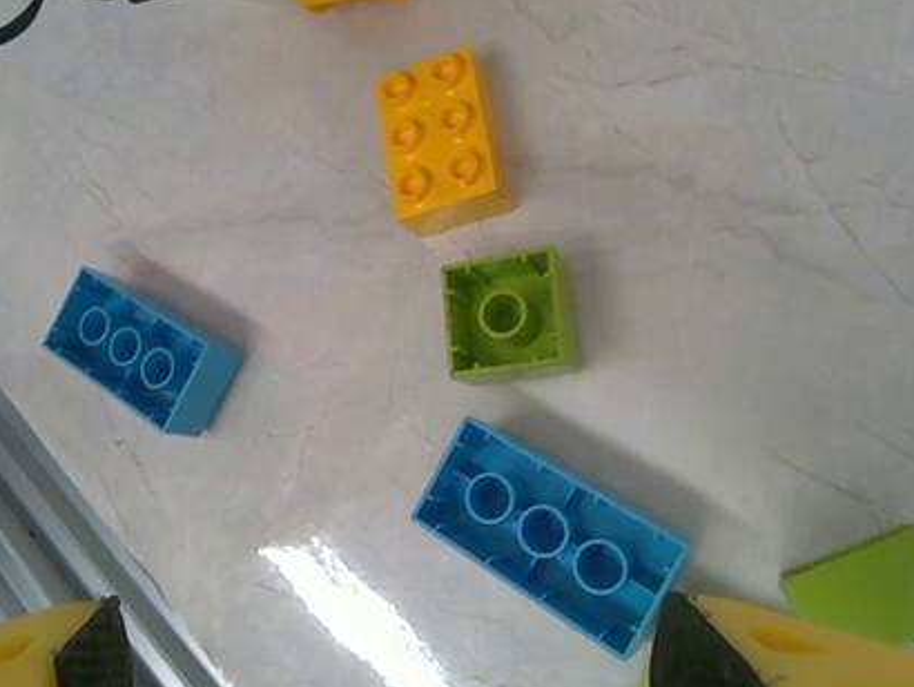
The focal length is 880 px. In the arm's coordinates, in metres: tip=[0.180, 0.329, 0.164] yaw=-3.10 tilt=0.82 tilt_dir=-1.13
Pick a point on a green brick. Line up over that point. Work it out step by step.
Green brick: pixel (509, 315)
Where the gripper would land: (604, 598)
Error right in the image ≈ -0.020 m
Error up in the image ≈ 0.074 m
Image right, in the arm's axes = (cos(yaw), sin(yaw)) = (cos(-3.10), sin(-3.10)) = (-0.999, -0.042)
Image up, in the arm's axes = (-sin(yaw), cos(yaw)) = (0.042, -0.999)
Move = error right · image right + error up · image up = -0.020 · (-0.999, -0.042) + 0.074 · (0.042, -0.999) = (0.023, -0.073) m
New position = tip + move = (0.180, 0.329) + (0.023, -0.073) = (0.203, 0.256) m
Distance to move = √(0.023² + (-0.073)²) = 0.077 m
Lined up already (within 0.02 m)? 0.077 ≥ 0.02, so no
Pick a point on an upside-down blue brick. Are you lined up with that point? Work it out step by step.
Upside-down blue brick: pixel (547, 536)
Where the gripper would land: (604, 598)
Error right in the image ≈ -0.013 m
Error up in the image ≈ 0.015 m
Image right, in the arm's axes = (cos(yaw), sin(yaw)) = (cos(-3.10), sin(-3.10)) = (-0.999, -0.042)
Image up, in the arm's axes = (-sin(yaw), cos(yaw)) = (0.042, -0.999)
Move = error right · image right + error up · image up = -0.013 · (-0.999, -0.042) + 0.015 · (0.042, -0.999) = (0.014, -0.014) m
New position = tip + move = (0.180, 0.329) + (0.014, -0.014) = (0.194, 0.315) m
Distance to move = √(0.014² + (-0.014)²) = 0.01980 m
Lined up (within 0.02 m)? 0.01980 < 0.02, so yes
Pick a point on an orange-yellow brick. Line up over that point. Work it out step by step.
Orange-yellow brick: pixel (446, 139)
Where the gripper would land: (604, 598)
Error right in the image ≈ -0.035 m
Error up in the image ≈ 0.129 m
Image right, in the arm's axes = (cos(yaw), sin(yaw)) = (cos(-3.10), sin(-3.10)) = (-0.999, -0.042)
Image up, in the arm's axes = (-sin(yaw), cos(yaw)) = (0.042, -0.999)
Move = error right · image right + error up · image up = -0.035 · (-0.999, -0.042) + 0.129 · (0.042, -0.999) = (0.040, -0.127) m
New position = tip + move = (0.180, 0.329) + (0.040, -0.127) = (0.220, 0.202) m
Distance to move = √(0.040² + (-0.127)²) = 0.133 m
Lined up already (within 0.02 m)? 0.133 ≥ 0.02, so no
